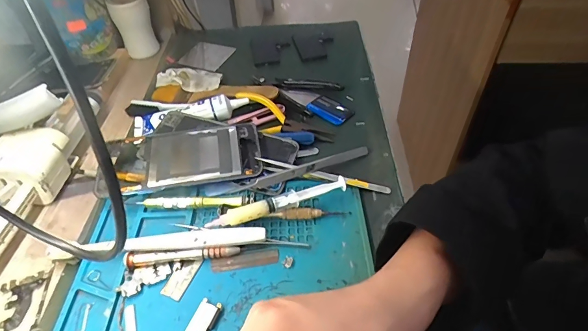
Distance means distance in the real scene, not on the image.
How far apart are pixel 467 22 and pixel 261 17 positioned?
1732 mm

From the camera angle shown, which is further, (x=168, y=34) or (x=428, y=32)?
(x=428, y=32)

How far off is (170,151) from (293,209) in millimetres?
147

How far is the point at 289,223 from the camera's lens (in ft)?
1.10

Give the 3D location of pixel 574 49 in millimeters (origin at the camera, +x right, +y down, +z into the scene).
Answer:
(532, -221, 696)

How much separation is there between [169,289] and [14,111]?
23.8cm

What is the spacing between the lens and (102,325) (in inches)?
10.96

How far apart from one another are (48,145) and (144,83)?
17.3 centimetres

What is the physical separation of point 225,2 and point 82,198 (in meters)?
0.94

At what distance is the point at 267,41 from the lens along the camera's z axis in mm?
558

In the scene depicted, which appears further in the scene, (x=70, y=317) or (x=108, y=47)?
(x=108, y=47)

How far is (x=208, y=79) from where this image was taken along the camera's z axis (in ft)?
1.58

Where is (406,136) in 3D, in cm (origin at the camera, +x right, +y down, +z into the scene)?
(45.4, -11.6, 147.9)

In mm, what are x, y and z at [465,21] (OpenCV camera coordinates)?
(349, -294, 748)

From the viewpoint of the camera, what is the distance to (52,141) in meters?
0.36

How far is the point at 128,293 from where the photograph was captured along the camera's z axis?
29.2 cm

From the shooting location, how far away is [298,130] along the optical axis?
1.365 ft

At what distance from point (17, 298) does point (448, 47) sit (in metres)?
0.91

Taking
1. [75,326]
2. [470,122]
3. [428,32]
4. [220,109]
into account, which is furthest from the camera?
[470,122]

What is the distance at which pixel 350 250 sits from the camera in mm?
314

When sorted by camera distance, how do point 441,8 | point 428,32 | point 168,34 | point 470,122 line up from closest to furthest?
point 168,34
point 441,8
point 428,32
point 470,122

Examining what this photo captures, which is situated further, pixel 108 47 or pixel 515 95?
pixel 515 95

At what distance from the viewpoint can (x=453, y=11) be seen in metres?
0.66
